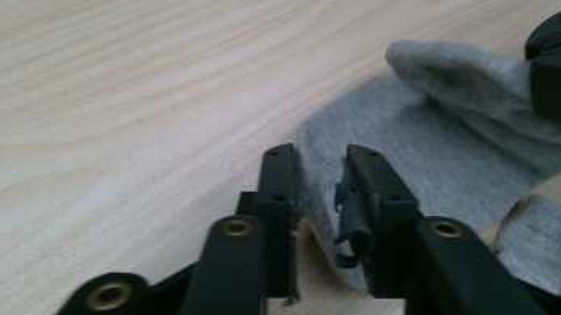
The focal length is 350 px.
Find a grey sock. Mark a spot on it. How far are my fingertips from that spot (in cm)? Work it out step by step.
Where the fingertips would meet: at (320, 181), depth ≈ 11.4 cm
Grey sock: at (443, 117), depth ≈ 15.2 cm
Ahead = object depth - fingertip depth = 15.2 - 11.4 = 3.8 cm
Right of the fingertips ≈ 5.6 cm
Down from the fingertips ≈ -2.5 cm
Straight-line distance = √(ahead² + right² + down²) = √(3.8² + 5.6² + (-2.5)²) = 7.2 cm
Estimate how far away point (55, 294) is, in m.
0.11
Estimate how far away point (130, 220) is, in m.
0.12
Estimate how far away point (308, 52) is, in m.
0.17
